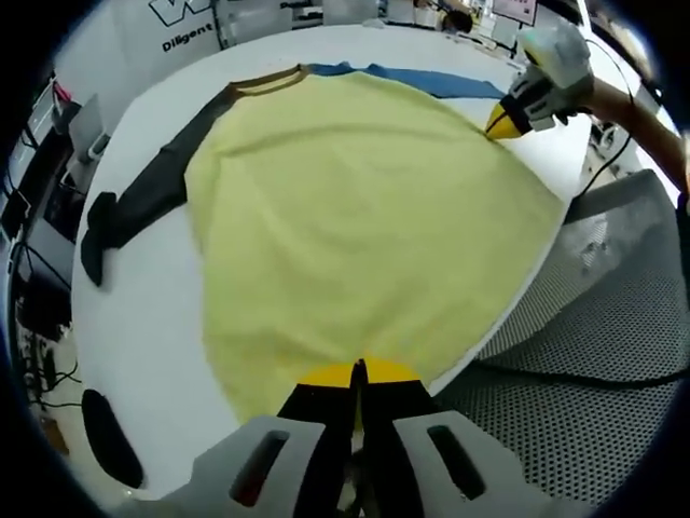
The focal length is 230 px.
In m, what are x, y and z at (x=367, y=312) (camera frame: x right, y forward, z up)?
(0.010, 0.133, -0.032)

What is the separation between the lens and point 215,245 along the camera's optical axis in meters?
0.15

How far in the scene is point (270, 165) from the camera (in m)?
0.18

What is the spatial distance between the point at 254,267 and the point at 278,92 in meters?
0.27

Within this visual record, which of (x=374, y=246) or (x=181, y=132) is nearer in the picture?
(x=374, y=246)

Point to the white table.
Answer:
(140, 324)

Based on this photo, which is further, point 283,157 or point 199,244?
point 283,157

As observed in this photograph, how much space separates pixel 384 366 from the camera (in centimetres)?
9.7

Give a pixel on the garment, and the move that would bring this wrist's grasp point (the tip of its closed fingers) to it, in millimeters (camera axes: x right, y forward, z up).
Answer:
[356,205], offset (7, 40, 89)

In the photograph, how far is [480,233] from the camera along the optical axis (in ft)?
0.53

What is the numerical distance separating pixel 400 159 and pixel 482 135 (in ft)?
0.47

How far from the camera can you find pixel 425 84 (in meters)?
0.28

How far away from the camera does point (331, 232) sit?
0.506 feet

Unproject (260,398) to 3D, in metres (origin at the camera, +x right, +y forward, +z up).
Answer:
(-0.054, 0.110, -0.083)

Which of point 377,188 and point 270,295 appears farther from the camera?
point 377,188

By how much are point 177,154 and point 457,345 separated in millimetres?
337

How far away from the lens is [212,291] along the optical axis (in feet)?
0.44

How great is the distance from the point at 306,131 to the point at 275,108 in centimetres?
7.7

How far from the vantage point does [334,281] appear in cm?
14.0
